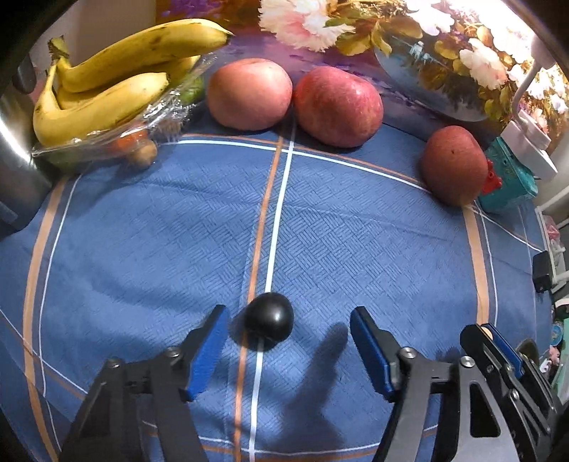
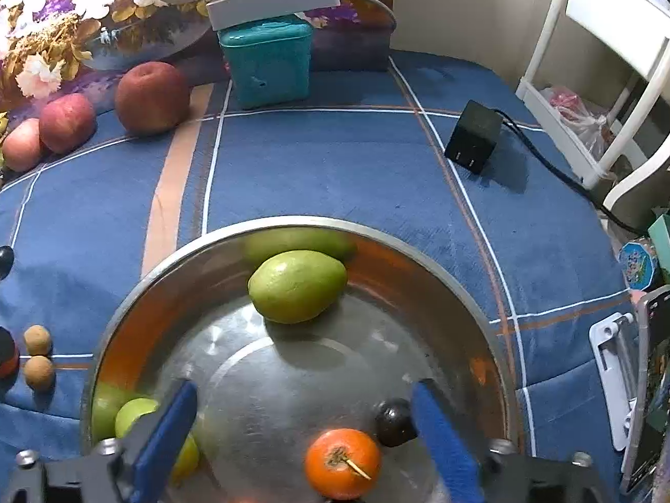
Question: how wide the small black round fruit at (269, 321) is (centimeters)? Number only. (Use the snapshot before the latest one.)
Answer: 3

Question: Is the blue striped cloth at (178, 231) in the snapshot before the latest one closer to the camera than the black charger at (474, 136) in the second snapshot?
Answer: Yep

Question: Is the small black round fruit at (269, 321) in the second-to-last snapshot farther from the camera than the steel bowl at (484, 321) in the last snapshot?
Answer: Nope

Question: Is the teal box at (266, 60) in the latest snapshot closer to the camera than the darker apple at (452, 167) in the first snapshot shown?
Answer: Nope

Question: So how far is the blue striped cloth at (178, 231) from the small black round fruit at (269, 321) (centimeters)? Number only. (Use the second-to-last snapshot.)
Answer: 8

